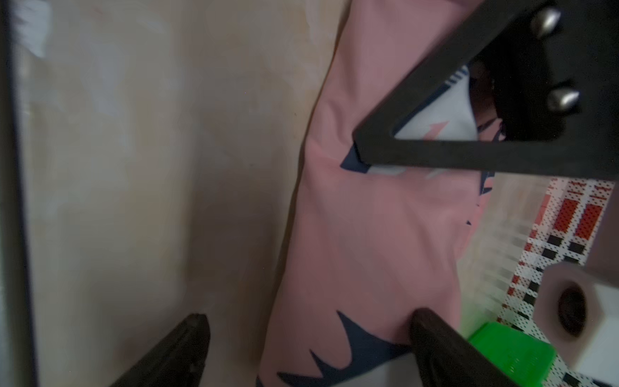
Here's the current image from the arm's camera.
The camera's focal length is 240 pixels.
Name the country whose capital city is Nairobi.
Kenya

Using depth, how far is the red plaid wall at (574, 222) from the spot at (369, 244)?
67.5 cm

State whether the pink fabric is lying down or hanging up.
Lying down

Next: the spot at (508, 350) or the spot at (369, 244), which is closer to the camera?
The spot at (369, 244)

From this vantage point, how far off is the red plaid wall at (574, 222)?
50.8 cm

What's the 3D distance the beige table at (131, 170) to the spot at (508, 350)?
59.0 cm

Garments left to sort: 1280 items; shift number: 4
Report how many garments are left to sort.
There are 1280 items left to sort.

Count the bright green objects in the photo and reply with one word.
One

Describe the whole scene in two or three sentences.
A piece of pink fabric with dark blue jagged shapes lies across a smooth beige surface. Black gripper parts show at the edges of the photo. A bright green object, a pale block with a dark hole and a red, black and white checked pattern are on the right.

